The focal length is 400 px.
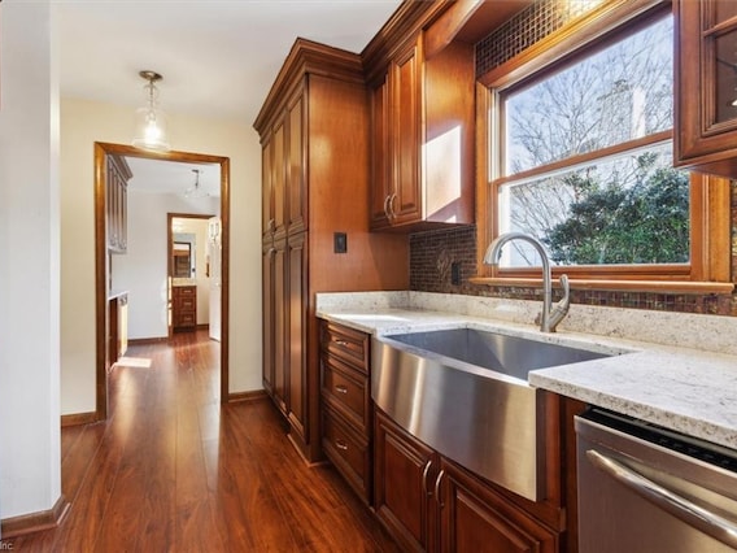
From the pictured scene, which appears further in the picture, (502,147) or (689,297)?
(502,147)

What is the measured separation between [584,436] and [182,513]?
186 cm

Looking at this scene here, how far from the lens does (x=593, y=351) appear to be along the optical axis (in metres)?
1.28

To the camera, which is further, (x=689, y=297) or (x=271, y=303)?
(x=271, y=303)

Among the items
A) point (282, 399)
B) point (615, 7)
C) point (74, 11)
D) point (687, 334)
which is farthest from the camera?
point (282, 399)

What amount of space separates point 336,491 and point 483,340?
1.08 m

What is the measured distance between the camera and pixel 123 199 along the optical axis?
525 centimetres

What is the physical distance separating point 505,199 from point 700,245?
959mm

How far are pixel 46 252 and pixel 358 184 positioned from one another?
1.57m

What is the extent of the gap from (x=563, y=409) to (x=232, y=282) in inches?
126

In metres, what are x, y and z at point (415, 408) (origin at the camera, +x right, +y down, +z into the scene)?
(0.16, 0.44, 1.33)

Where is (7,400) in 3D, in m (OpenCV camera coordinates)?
(-1.53, 0.53, 1.76)

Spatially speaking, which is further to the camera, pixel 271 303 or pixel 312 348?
pixel 271 303

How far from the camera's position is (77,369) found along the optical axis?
10.2 feet

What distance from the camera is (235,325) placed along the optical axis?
11.8ft

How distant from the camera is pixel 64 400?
3.07 meters

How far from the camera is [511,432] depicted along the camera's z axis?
939 mm

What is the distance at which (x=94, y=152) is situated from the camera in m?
3.21

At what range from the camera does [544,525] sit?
2.94ft

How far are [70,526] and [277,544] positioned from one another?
0.96 metres

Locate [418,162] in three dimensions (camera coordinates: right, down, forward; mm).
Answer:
(255, -573, 2013)

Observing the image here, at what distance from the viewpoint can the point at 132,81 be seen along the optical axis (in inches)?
112

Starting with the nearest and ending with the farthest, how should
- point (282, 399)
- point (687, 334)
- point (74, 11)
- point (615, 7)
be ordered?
point (687, 334), point (615, 7), point (74, 11), point (282, 399)
